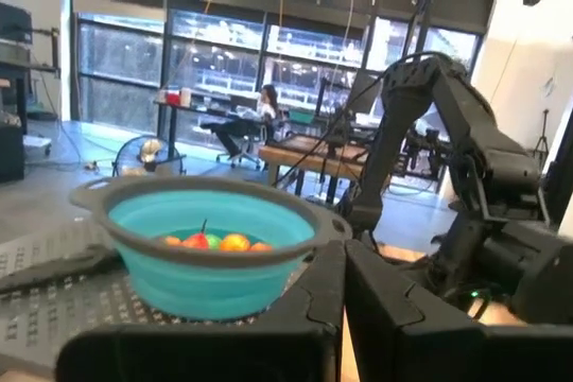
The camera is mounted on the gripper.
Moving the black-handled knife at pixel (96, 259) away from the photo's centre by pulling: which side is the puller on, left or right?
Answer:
Left
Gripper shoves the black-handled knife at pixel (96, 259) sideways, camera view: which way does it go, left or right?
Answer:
Left
